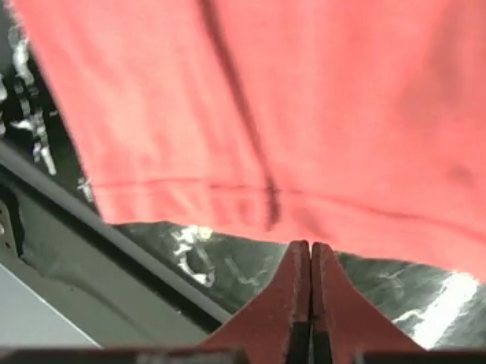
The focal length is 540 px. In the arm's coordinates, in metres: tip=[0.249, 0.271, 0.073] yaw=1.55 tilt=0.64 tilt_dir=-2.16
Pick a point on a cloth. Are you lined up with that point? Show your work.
Cloth: pixel (334, 46)
Where the gripper would land if lowered straight down: (401, 162)
Offset right in the image ≈ -0.027 m
Offset up in the image ≈ 0.038 m
Image right, in the arm's axes = (cos(yaw), sin(yaw)) = (cos(1.55), sin(1.55)) = (0.021, 1.000)
Image up, in the arm's axes = (-sin(yaw), cos(yaw)) = (-1.000, 0.021)
Move = offset right * image right + offset up * image up = -0.027 * (0.021, 1.000) + 0.038 * (-1.000, 0.021) = (-0.039, -0.026) m
Target = tip + move = (0.249, 0.271) + (-0.039, -0.026) = (0.210, 0.245) m
Length of the move = sqrt((-0.039)^2 + (-0.026)^2) = 0.047 m
Lined up (within 0.02 m)? 0.047 >= 0.02, so no
